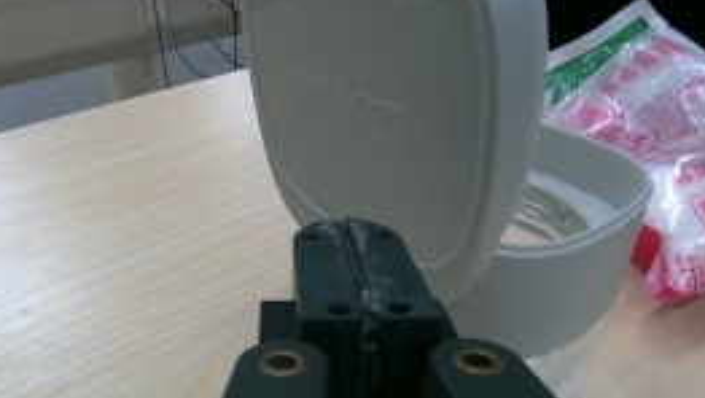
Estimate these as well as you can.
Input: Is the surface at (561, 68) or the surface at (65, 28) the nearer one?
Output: the surface at (561, 68)
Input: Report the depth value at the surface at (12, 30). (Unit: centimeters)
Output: 147 cm
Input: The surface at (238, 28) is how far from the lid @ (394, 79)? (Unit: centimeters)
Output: 185 cm
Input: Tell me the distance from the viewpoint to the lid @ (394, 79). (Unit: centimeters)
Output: 11 cm
